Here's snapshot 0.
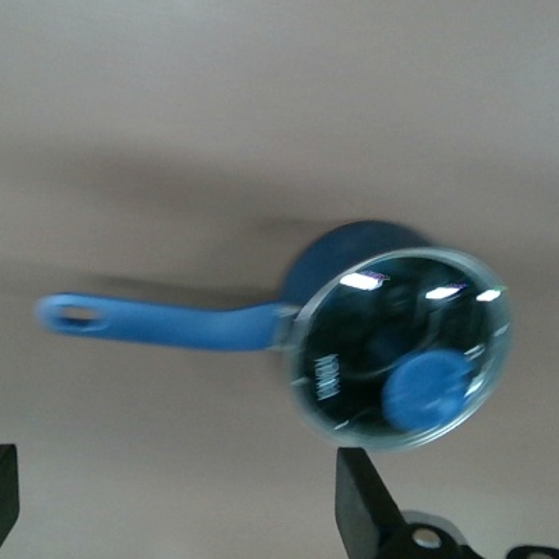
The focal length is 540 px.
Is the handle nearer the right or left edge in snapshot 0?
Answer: left
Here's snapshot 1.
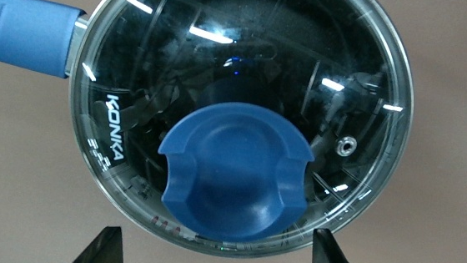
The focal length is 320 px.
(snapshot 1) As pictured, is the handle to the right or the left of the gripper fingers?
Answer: left
